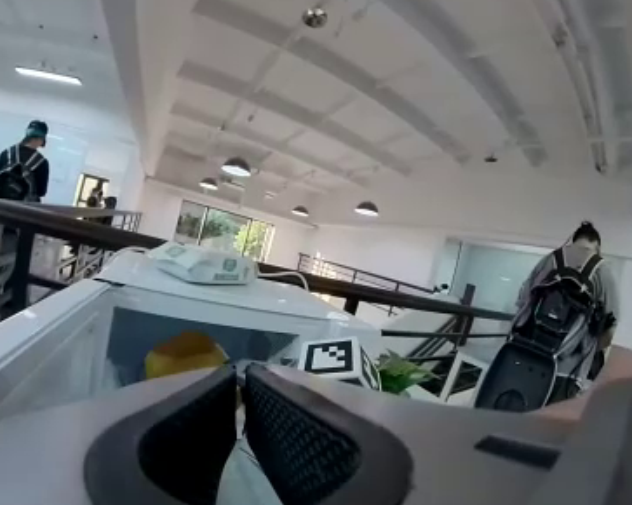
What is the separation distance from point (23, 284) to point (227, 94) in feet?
15.582

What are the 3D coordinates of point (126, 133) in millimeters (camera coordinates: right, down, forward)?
(-3457, -2291, 3793)

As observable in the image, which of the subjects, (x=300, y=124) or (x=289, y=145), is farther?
(x=289, y=145)

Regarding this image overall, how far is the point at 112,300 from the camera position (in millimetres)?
258

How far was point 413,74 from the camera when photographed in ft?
10.663

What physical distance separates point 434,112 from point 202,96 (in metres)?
4.194

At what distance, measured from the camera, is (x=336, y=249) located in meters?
6.935

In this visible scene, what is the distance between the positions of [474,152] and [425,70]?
8.215ft

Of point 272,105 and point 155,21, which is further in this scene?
point 272,105

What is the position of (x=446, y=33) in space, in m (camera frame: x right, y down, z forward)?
(1.553, -2.255, 2.324)

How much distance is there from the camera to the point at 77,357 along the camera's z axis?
0.184 m

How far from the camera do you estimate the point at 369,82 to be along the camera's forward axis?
3.645m

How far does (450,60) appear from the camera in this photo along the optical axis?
8.351ft

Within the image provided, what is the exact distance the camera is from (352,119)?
15.875ft

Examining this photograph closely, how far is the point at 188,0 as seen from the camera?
198.7 cm

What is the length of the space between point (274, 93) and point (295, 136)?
1314mm

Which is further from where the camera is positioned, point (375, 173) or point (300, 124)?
point (375, 173)

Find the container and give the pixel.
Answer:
(185,354)
